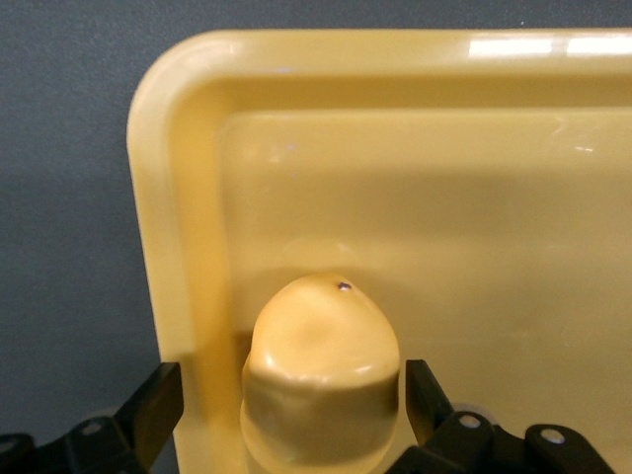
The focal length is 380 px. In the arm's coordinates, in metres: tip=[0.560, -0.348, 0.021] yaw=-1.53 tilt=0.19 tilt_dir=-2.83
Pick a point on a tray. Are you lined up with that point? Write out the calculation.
Tray: at (444, 168)
Where the gripper would land: (295, 385)
Offset right in the image: about 0.066 m
Offset up in the image: about 0.089 m
Image right, in the arm's axes = (cos(yaw), sin(yaw)) = (cos(-1.53), sin(-1.53)) = (0.041, -0.999)
Image up, in the arm's axes = (-sin(yaw), cos(yaw)) = (0.999, 0.041)
Move = offset right * image right + offset up * image up = 0.066 * (0.041, -0.999) + 0.089 * (0.999, 0.041) = (0.092, -0.062) m
New position = tip + move = (0.560, -0.348) + (0.092, -0.062) = (0.652, -0.410) m
Distance to move = sqrt(0.092^2 + (-0.062)^2) = 0.111 m
Lined up (within 0.02 m)? 0.111 >= 0.02, so no
